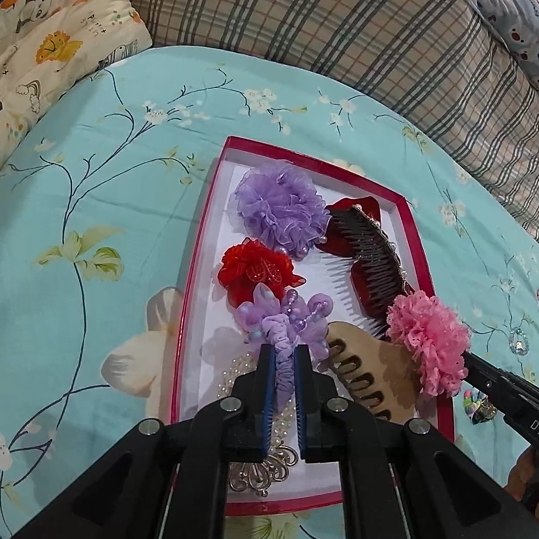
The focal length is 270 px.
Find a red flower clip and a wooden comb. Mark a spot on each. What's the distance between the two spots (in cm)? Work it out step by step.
Red flower clip: at (256, 268), depth: about 16.7 cm
Wooden comb: at (366, 367), depth: about 16.5 cm
Gap in the image plane: about 9.7 cm
Depth gap = 16.7 - 16.5 = 0.2 cm
Distance = sqrt(gap in the image plane^2 + depth gap^2) = sqrt(9.7^2 + 0.2^2) = 9.7 cm
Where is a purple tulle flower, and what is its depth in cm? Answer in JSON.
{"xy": [282, 208], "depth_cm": 20.0}
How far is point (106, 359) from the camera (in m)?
0.131
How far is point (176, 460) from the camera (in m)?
0.063
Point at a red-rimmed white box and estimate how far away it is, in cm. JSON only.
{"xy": [196, 259], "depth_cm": 16.3}
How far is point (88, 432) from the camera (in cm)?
10.5
